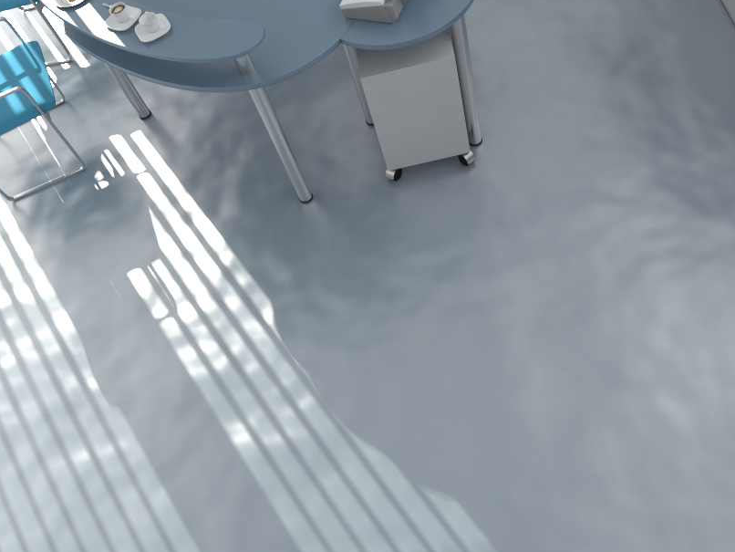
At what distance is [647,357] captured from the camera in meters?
2.80

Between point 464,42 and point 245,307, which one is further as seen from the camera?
point 245,307

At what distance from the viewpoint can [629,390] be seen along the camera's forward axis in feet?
9.02

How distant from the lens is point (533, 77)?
358cm

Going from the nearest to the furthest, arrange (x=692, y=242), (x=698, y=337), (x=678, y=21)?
(x=698, y=337) → (x=692, y=242) → (x=678, y=21)

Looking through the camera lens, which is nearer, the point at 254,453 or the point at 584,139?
the point at 254,453

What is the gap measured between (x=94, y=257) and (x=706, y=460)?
2.59 metres

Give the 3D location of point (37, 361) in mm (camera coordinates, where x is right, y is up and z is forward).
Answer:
(-1354, -353, 3349)

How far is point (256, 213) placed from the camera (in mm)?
3514

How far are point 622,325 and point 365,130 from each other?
1.45m

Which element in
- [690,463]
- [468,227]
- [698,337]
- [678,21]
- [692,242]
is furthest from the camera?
[678,21]

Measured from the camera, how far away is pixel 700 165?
3.16 meters

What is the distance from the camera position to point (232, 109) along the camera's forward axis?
388cm

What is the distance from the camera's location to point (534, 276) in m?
3.06

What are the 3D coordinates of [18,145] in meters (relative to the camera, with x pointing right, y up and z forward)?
(-1.73, 0.65, 4.06)

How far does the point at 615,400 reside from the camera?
2.74 meters

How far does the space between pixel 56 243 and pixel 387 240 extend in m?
1.52

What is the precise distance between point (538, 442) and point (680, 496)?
48cm

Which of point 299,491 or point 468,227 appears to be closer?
point 299,491

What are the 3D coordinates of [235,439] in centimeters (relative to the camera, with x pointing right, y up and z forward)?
(-48, -60, 297)

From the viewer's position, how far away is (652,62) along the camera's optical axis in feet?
11.4

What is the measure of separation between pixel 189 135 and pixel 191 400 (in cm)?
138

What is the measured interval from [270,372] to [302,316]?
260 mm
